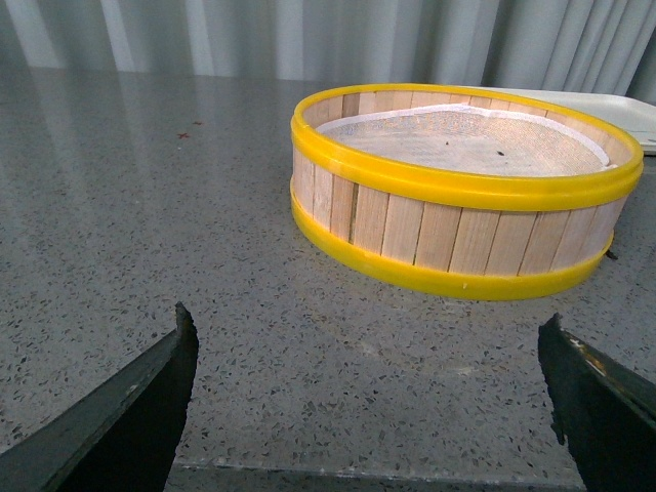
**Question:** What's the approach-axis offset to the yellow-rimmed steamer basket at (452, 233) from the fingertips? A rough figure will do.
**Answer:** 10 cm

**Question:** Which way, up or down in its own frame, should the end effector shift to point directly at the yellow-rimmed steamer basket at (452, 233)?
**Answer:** down

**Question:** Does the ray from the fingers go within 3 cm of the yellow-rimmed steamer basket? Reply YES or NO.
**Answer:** NO

